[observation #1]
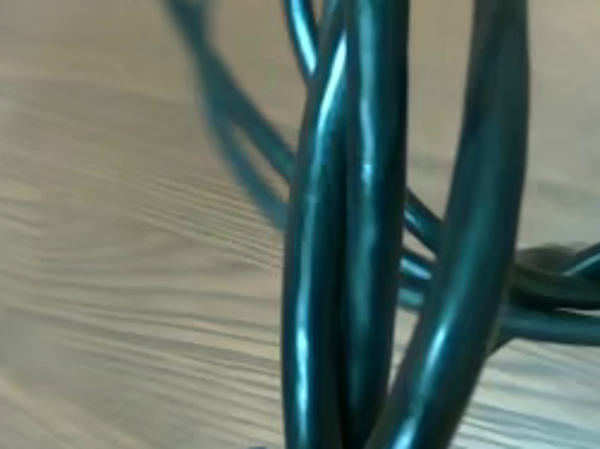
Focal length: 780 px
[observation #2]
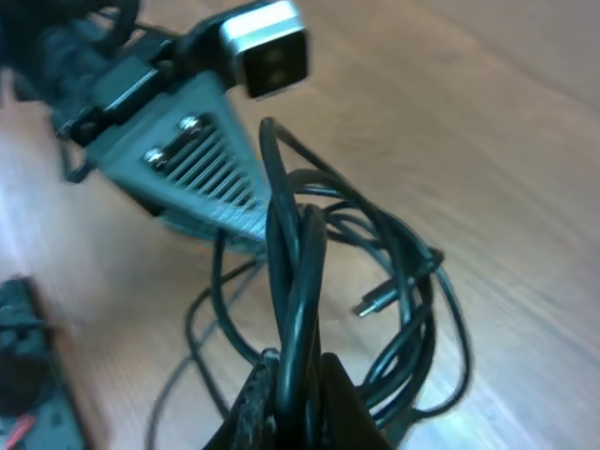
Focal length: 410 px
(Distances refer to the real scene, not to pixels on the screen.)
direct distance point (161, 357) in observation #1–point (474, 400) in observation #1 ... 19.1cm
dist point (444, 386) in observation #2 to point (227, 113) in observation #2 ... 36.4cm
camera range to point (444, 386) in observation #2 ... 41.4cm
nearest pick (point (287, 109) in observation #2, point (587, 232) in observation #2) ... point (587, 232) in observation #2
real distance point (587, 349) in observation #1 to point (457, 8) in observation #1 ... 22.6cm
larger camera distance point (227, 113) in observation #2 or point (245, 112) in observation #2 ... point (245, 112) in observation #2
